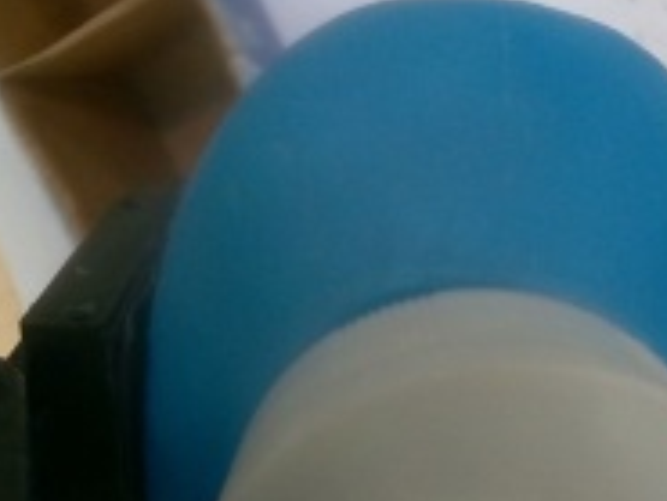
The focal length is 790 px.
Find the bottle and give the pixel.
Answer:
[448, 200]

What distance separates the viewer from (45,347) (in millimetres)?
76

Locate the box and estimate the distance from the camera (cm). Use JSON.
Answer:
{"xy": [70, 55], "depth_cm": 34.2}

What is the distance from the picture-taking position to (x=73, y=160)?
356 millimetres

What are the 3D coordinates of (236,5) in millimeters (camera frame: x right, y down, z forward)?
(-46, -117, 364)

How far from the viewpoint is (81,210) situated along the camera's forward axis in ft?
1.119

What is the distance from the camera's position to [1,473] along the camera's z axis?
0.206ft

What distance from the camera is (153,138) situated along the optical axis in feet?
1.531

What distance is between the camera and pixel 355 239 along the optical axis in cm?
7.3

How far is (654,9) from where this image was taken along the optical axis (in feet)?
1.453

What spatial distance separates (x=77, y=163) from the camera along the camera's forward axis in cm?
35.9
